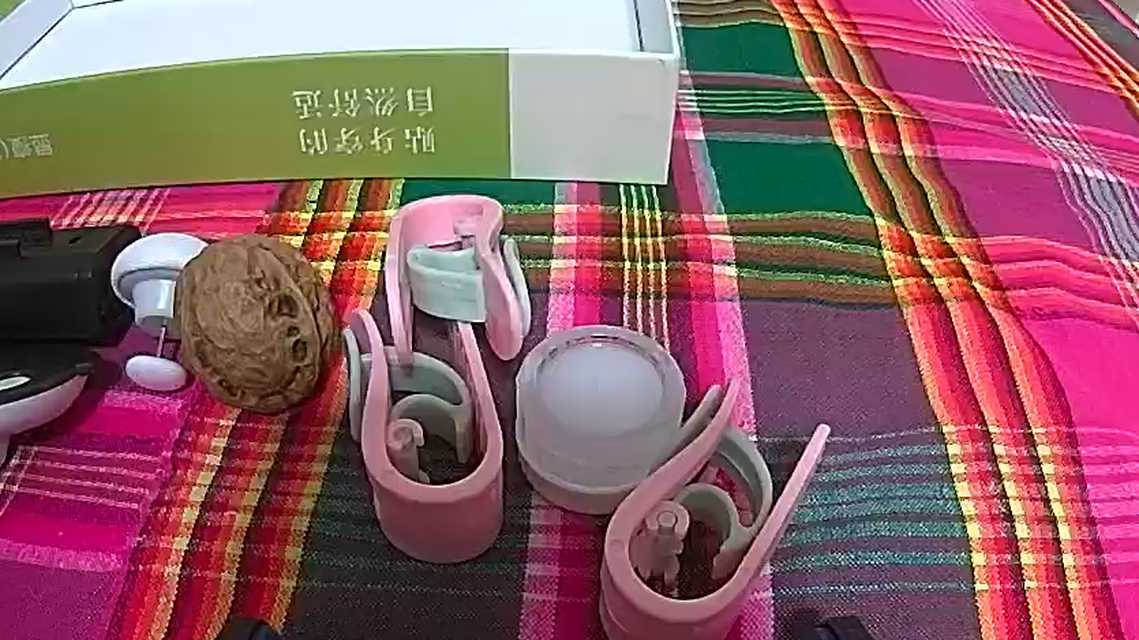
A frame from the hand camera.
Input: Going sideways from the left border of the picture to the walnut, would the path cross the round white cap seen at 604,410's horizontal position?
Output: No.
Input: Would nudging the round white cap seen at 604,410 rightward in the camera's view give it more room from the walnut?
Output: Yes.
